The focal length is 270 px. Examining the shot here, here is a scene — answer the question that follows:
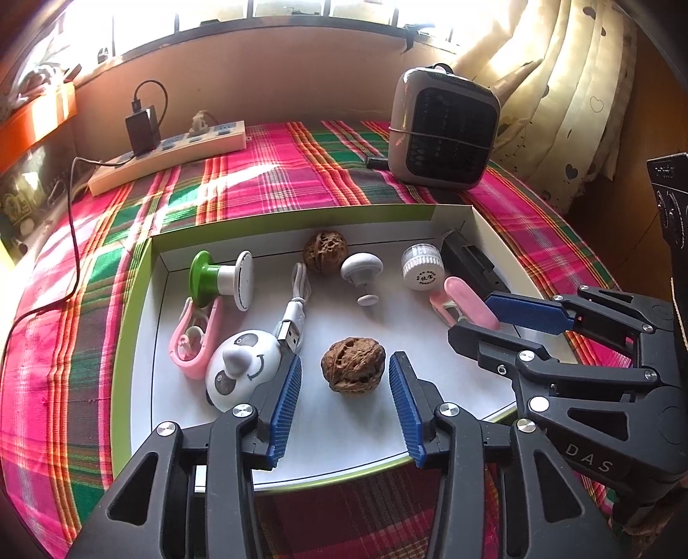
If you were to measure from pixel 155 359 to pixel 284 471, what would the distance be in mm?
95

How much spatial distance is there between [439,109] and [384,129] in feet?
0.794

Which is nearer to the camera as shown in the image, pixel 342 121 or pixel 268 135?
pixel 268 135

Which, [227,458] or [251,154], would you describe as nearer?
[227,458]

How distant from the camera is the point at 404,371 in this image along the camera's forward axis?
101mm

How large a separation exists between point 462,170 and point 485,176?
0.444 feet

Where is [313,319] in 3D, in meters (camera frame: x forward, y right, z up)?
(0.152, -0.018, -0.016)

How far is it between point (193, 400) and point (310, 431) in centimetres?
6.3

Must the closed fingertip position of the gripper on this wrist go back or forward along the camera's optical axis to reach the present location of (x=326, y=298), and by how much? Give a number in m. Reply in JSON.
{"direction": "forward", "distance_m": 0.031}

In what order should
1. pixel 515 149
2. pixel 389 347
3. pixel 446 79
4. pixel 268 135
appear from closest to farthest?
1. pixel 389 347
2. pixel 446 79
3. pixel 268 135
4. pixel 515 149

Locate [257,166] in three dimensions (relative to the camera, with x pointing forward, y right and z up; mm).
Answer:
(267, -98, 143)

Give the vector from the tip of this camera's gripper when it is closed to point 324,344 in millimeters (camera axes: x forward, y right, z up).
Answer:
(13, -11, 6)

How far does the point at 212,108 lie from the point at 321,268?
446 millimetres

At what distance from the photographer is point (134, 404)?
89mm

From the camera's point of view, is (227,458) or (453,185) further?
(453,185)

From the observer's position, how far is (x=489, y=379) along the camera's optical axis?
0.137m

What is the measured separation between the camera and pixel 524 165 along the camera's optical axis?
0.534 metres

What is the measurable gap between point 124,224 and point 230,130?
0.634ft

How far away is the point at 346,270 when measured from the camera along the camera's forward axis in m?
0.154

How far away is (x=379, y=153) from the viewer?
1.063 feet

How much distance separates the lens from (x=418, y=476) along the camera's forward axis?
10.4 cm

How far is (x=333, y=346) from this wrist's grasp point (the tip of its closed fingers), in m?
0.013

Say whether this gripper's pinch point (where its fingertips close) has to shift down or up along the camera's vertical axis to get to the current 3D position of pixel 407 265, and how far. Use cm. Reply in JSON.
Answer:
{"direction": "up", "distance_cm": 5.1}

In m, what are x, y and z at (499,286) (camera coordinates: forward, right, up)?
(0.156, 0.104, 0.004)

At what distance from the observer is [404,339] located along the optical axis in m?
0.150

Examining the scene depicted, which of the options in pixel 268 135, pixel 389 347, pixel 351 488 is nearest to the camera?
pixel 351 488

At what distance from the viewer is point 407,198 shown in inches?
9.91
